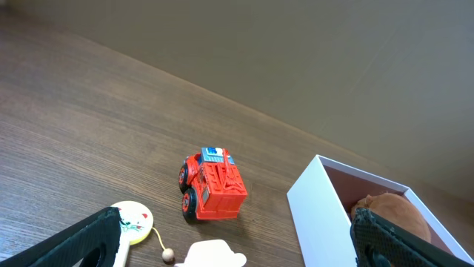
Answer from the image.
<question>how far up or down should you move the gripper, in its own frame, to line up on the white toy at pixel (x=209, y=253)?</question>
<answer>Down 12.3 centimetres</answer>
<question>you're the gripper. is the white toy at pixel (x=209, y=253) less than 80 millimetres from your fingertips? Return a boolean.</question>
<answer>False</answer>
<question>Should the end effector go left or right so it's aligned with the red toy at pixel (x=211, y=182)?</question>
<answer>Left</answer>
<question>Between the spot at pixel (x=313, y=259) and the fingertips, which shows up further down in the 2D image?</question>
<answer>The spot at pixel (x=313, y=259)</answer>
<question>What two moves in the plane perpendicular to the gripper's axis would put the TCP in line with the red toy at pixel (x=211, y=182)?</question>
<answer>Left 2.8 centimetres, down 8.9 centimetres</answer>
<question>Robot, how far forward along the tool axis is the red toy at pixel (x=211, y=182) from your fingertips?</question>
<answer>~13.9 centimetres</answer>
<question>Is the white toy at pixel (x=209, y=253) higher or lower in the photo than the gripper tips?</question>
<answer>Lower</answer>
